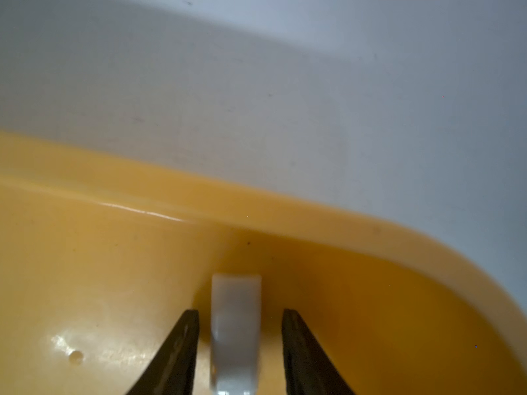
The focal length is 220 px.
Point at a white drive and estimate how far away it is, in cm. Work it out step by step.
Pixel: (235, 341)
Edges: (211, 334), (260, 334)
Span in pixels = 260 - 211 = 49 px
True span ≈ 2.0 cm
Distance = focal length × true span / span in pixels = 220 × 2.0 / 49 = 9.0 cm
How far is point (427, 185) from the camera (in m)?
0.103
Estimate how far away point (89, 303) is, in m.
0.096
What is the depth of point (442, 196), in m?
0.104
